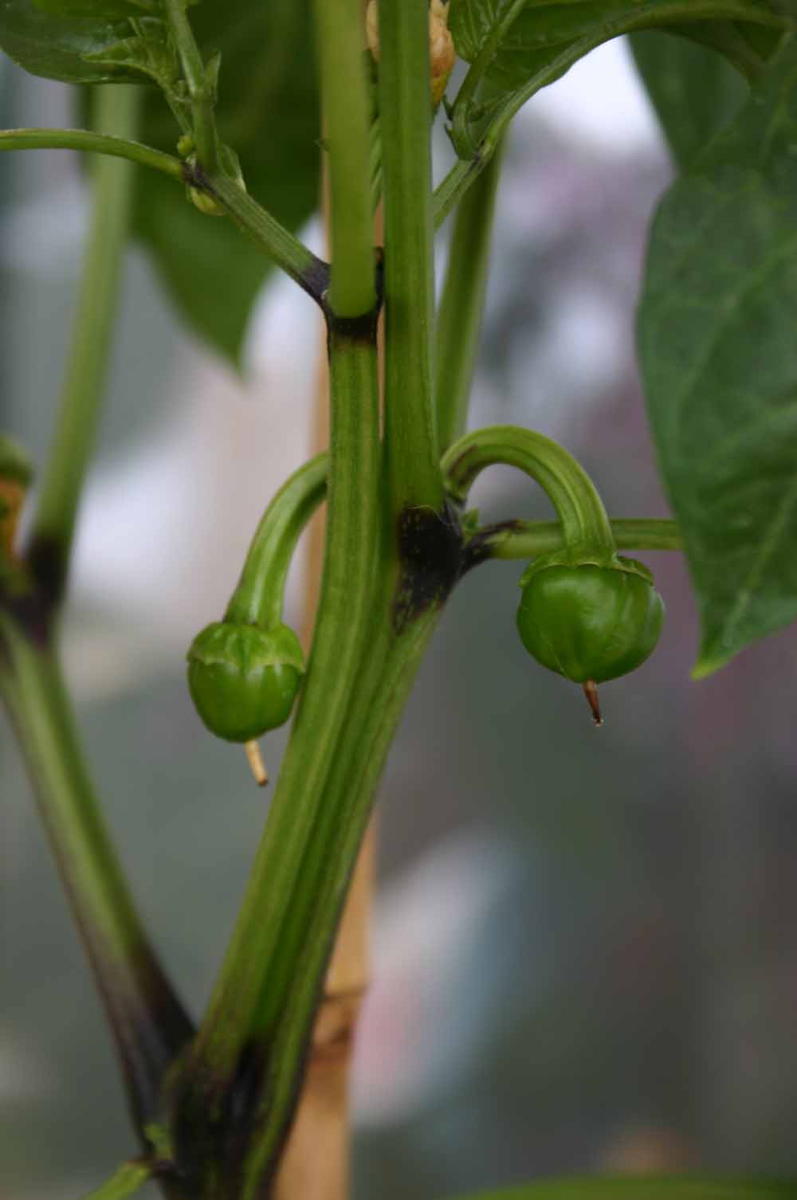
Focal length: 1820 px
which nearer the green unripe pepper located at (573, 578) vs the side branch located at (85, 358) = green unripe pepper
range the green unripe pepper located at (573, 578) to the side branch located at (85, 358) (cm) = 9.6
